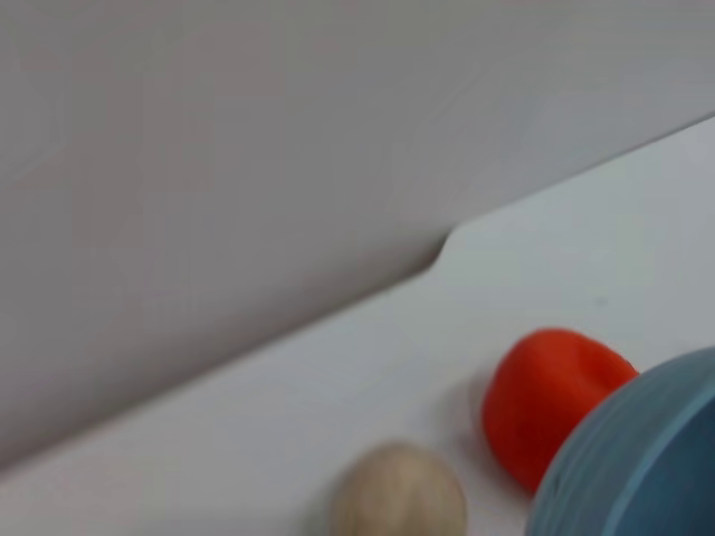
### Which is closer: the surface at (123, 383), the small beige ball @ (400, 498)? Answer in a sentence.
Of the small beige ball @ (400, 498) and the surface at (123, 383), the one nearer the lens is the small beige ball @ (400, 498).

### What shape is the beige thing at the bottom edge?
It looks roundish, with its lower part cut off by the frame.

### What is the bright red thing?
It's a smooth, rounded object, too blurry to say exactly what.

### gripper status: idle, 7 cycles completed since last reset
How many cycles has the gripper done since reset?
7 cycles

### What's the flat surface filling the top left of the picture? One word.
Wall

